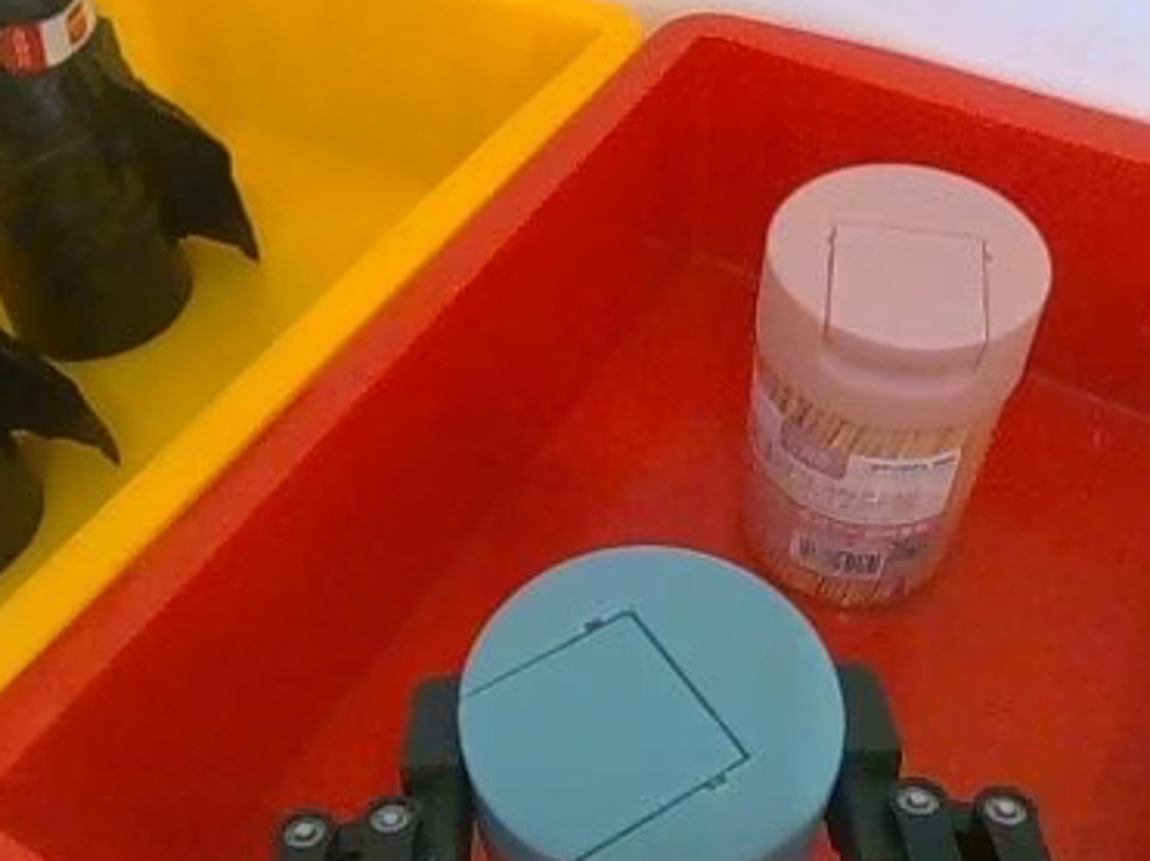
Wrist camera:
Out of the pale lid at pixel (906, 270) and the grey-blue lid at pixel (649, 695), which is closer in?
the grey-blue lid
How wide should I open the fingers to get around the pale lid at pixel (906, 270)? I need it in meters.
0.046m
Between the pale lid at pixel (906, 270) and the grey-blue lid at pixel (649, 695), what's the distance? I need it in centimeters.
9.5cm
